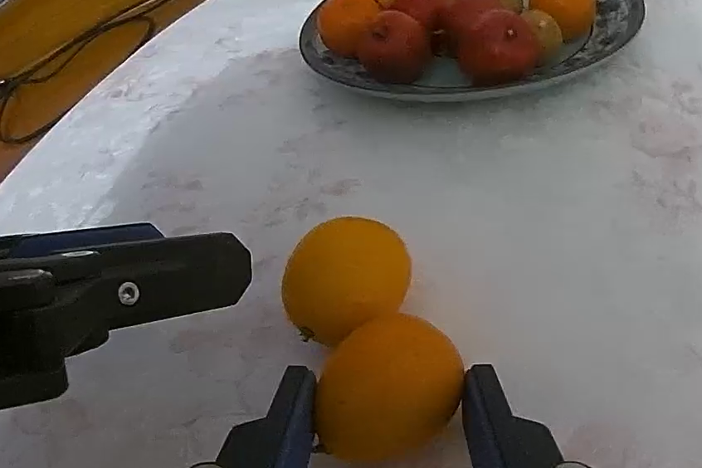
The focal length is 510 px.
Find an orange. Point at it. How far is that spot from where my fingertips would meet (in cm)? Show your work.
Where the fingertips would meet: at (397, 391), depth: about 12.9 cm
Orange: at (389, 389), depth: about 10.9 cm
Forward = object depth - fingertip depth = 10.9 - 12.9 = -2.0 cm
Right of the fingertips: about -0.2 cm
Down from the fingertips: about -0.6 cm
Distance = sqrt(forward^2 + right^2 + down^2) = sqrt((-2.0)^2 + (-0.2)^2 + (-0.6)^2) = 2.1 cm
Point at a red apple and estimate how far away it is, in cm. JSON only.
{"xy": [393, 52], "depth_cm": 20.1}
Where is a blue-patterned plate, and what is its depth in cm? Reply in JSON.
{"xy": [620, 15], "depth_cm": 21.4}
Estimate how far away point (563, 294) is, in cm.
14.5
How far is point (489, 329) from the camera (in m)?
0.144
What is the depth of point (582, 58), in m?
0.202
